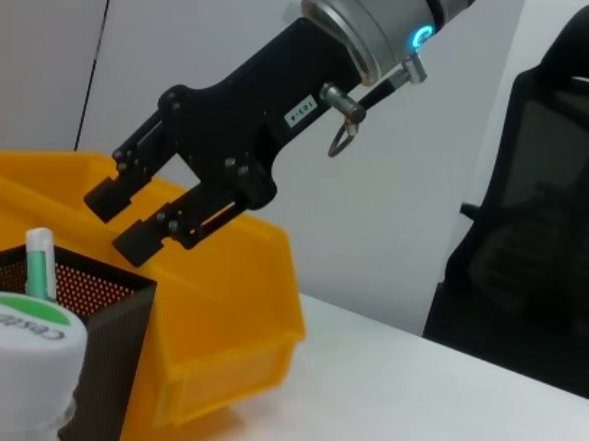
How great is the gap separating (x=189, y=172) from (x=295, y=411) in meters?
0.362

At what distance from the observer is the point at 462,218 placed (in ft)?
7.183

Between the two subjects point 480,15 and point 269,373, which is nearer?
point 269,373

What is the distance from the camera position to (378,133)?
84.1 cm

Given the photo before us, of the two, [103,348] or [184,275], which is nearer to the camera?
[103,348]

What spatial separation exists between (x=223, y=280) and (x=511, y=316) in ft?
5.360

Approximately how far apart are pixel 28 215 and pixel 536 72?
70.42 inches

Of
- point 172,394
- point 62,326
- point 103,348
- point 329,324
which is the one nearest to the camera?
point 62,326

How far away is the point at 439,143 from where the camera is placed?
0.829 meters

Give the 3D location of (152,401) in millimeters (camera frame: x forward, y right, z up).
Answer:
(467, -75, -95)

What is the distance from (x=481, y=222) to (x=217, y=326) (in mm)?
1624

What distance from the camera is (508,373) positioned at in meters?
0.793

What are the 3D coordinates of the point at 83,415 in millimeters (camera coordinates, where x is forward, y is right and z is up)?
(404, -96, -89)

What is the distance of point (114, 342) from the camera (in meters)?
0.415

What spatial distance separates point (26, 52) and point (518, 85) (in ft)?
5.192

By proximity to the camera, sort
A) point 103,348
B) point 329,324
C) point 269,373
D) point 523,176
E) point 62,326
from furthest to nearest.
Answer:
point 523,176 → point 329,324 → point 269,373 → point 103,348 → point 62,326

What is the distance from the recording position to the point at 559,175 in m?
2.091

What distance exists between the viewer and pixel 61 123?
2.781 feet

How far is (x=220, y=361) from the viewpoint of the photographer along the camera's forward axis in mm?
499

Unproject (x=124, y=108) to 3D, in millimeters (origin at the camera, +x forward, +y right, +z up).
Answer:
(897, -174, 115)

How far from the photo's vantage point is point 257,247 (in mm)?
579

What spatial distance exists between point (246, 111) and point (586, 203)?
5.841 ft

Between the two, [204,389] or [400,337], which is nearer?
[204,389]
